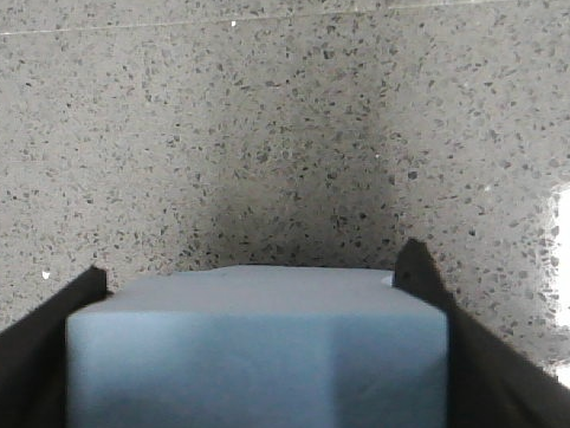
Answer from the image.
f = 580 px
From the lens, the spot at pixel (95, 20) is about 25.2 cm away.
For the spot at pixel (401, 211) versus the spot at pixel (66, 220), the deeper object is the spot at pixel (66, 220).
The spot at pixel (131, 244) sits 24.1 cm from the camera.
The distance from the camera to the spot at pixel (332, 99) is 21.8 cm.
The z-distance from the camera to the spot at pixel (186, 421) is 8.9 cm.
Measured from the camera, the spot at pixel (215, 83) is 23.3 cm away.
